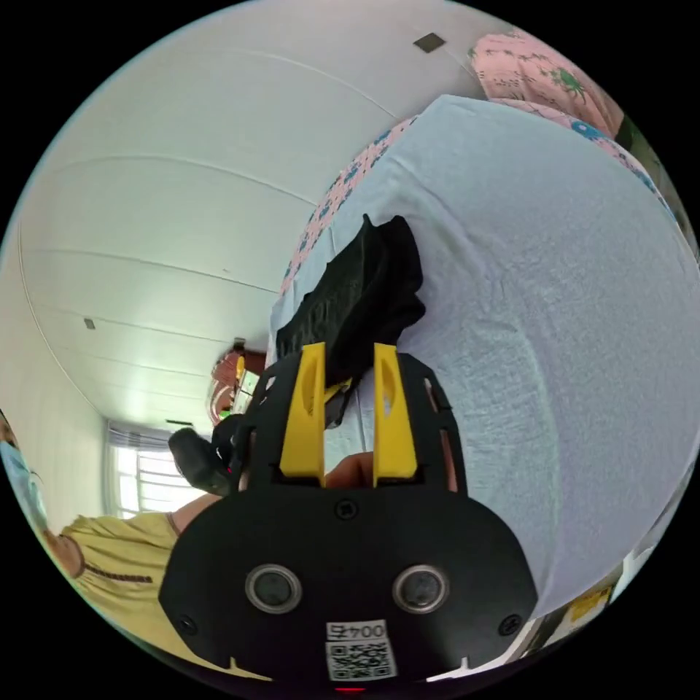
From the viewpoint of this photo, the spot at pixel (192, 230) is 81.3 centimeters away.
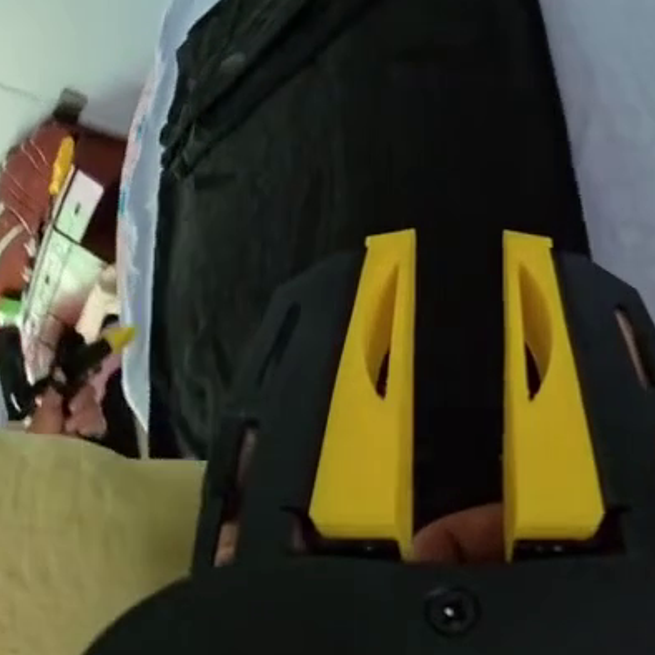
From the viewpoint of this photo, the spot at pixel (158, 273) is 82.5 centimeters away.
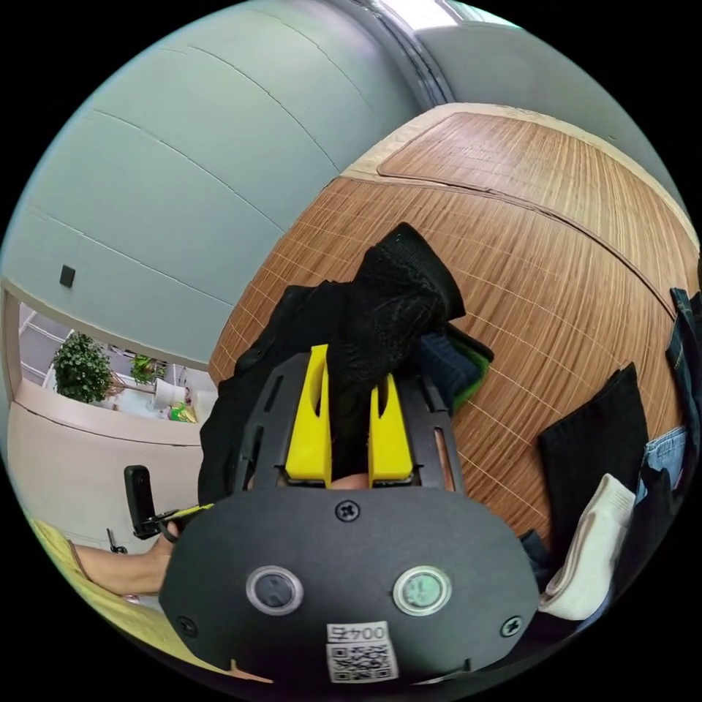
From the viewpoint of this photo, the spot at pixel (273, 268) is 55.0 centimeters away.
